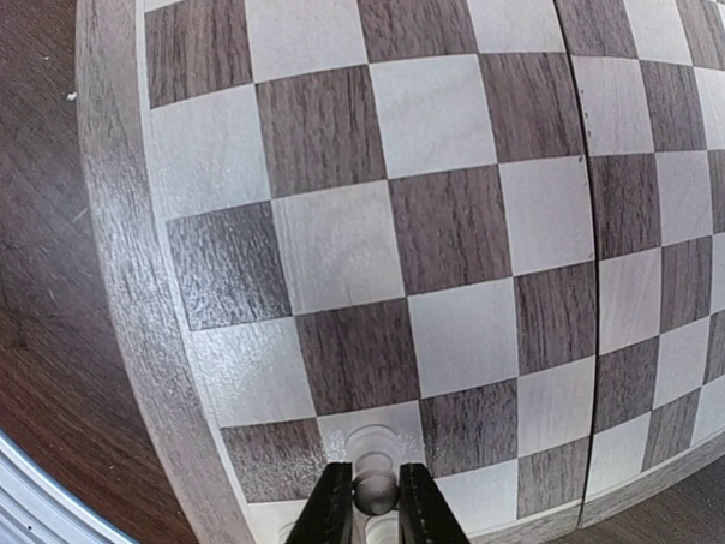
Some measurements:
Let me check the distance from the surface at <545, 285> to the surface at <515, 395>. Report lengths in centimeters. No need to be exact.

3 cm

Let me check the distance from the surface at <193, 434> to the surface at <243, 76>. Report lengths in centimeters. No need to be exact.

10 cm

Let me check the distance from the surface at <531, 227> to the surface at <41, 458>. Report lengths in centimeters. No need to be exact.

22 cm

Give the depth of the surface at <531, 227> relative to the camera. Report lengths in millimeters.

104 mm

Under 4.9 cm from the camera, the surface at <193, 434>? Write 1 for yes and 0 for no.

0

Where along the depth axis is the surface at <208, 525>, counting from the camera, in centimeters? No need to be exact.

12 cm

